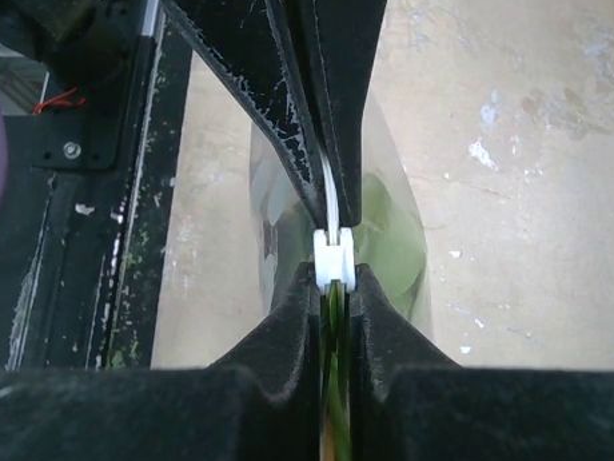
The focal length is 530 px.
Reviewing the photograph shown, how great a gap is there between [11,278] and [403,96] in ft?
1.125

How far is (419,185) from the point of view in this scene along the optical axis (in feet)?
1.361

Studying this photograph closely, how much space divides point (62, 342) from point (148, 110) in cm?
20.1

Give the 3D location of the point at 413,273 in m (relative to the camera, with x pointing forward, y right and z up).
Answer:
(0.188, 0.039, -0.015)

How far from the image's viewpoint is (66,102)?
447mm

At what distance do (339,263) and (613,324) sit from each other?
0.336 meters

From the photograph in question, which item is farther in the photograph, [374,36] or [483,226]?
[483,226]

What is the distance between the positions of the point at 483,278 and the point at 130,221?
28.1 centimetres

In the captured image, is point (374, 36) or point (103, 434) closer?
point (103, 434)

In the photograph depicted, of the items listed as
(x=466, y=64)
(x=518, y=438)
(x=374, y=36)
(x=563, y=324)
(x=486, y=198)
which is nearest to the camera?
(x=518, y=438)

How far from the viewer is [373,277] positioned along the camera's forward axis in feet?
0.421

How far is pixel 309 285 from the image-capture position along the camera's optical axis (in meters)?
0.123

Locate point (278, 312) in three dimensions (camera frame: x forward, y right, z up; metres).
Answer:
(0.106, -0.006, -0.016)

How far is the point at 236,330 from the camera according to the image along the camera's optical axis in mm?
396

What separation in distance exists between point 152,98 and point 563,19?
14.59 inches

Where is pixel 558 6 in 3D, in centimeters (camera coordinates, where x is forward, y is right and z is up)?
(45.0, 22.6, 20.2)

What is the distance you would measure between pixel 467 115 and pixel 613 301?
18.4cm

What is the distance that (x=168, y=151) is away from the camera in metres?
0.446

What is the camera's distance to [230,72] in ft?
0.320

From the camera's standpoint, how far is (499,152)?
16.40 inches

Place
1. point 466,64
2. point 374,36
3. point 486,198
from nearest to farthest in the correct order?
point 374,36
point 486,198
point 466,64

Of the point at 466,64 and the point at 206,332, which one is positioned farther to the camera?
the point at 466,64

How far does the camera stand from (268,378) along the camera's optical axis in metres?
0.073
